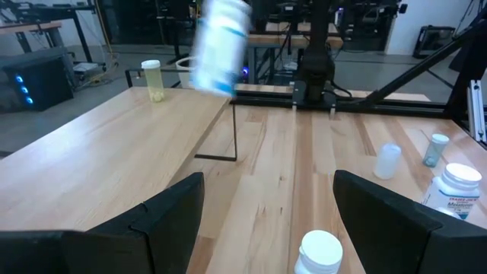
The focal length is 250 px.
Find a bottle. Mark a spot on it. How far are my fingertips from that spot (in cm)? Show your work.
Where the fingertips would meet: pixel (268, 182), depth ≈ 11.0 cm
Bottle: pixel (320, 248), depth ≈ 23.6 cm
Ahead = object depth - fingertip depth = 23.6 - 11.0 = 12.6 cm
Right of the fingertips ≈ 6.2 cm
Down from the fingertips ≈ 8.6 cm
Total distance = sqrt(ahead^2 + right^2 + down^2) = sqrt(12.6^2 + 6.2^2 + 8.6^2) = 16.5 cm
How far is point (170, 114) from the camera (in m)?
0.356
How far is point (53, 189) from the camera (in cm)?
22.1
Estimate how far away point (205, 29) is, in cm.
21.3
